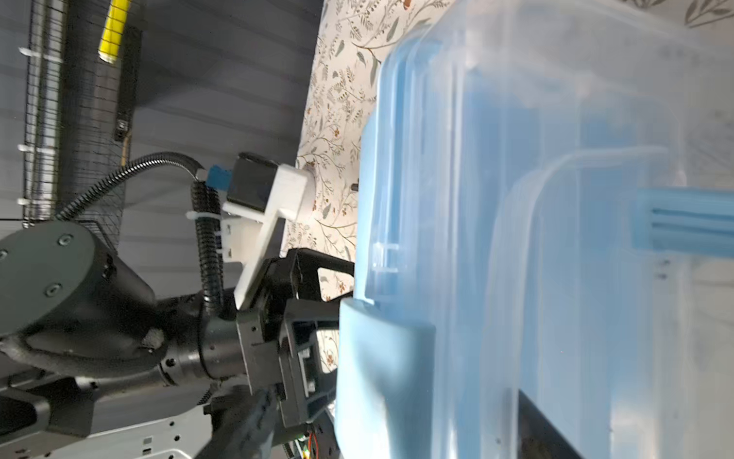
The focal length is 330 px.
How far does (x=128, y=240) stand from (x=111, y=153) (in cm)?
21.7

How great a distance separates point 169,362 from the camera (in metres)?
0.219

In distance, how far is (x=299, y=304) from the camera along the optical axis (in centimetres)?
19.4

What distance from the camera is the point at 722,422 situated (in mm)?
151

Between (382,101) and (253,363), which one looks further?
(253,363)

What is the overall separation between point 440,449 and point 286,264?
190 millimetres

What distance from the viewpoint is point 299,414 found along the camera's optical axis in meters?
0.192

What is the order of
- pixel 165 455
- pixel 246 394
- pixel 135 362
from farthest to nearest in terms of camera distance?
pixel 246 394
pixel 165 455
pixel 135 362

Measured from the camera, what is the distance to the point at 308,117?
24.87 inches

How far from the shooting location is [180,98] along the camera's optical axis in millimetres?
591

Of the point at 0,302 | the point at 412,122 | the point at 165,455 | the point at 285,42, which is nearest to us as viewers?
the point at 412,122

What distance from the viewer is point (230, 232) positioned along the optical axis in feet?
0.736

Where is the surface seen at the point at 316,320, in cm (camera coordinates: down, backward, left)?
(4.8, -19.0, 2.8)

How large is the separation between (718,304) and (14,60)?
76.9 centimetres

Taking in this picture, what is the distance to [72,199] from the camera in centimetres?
54.7

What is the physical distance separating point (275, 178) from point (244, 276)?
2.47 inches

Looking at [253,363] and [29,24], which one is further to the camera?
[29,24]

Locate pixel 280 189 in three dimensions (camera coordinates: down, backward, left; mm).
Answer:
(-25, -218, 56)

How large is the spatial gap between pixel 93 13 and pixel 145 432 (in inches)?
21.35

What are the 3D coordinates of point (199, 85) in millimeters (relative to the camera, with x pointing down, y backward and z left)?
(-241, -598, 296)

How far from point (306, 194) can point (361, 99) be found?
0.964ft

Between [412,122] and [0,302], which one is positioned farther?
[0,302]

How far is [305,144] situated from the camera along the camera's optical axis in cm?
63.4
